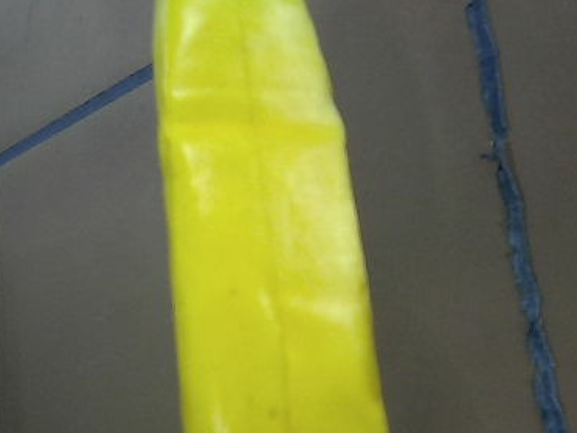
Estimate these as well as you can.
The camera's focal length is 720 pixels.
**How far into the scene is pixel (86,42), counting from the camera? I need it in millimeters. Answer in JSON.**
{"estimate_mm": 465}

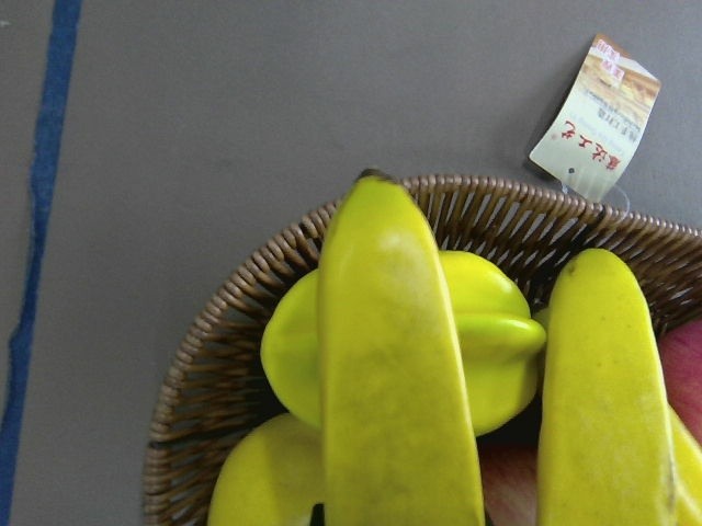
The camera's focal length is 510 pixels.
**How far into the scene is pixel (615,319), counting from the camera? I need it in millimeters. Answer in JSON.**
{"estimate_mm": 168}

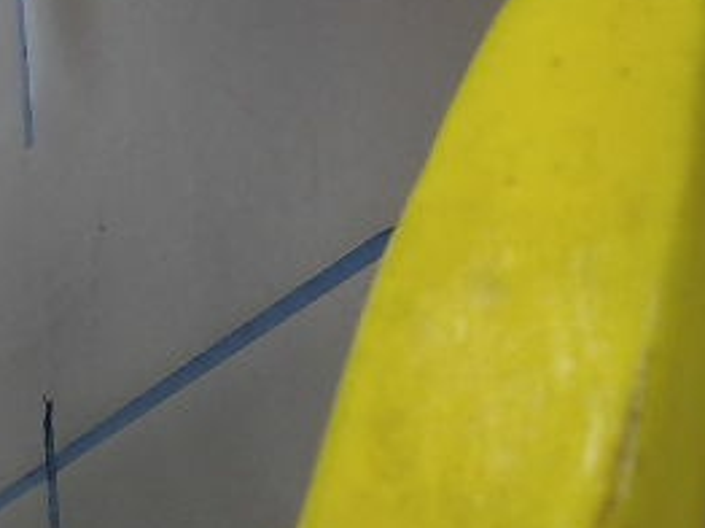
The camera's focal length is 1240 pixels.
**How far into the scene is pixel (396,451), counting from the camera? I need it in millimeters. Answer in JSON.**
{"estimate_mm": 120}

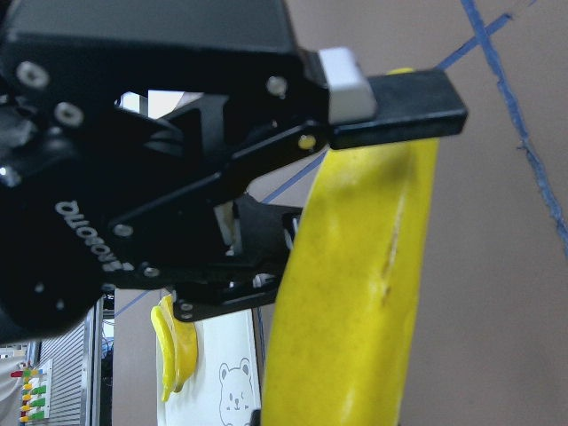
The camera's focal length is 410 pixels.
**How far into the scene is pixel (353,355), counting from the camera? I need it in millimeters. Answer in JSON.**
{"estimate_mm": 113}

